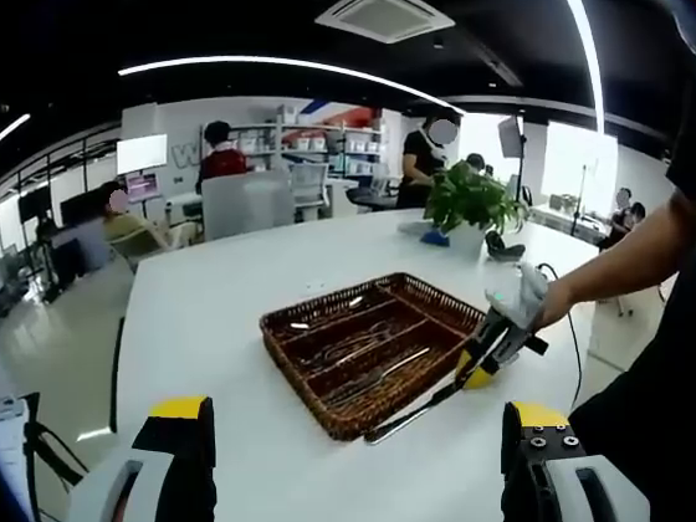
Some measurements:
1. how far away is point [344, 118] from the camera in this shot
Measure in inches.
~213.6 inches
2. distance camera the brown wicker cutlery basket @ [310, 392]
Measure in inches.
~11.2 inches
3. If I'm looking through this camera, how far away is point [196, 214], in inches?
~113.6 inches
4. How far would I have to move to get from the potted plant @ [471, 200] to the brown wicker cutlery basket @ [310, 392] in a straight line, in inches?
~29.7 inches
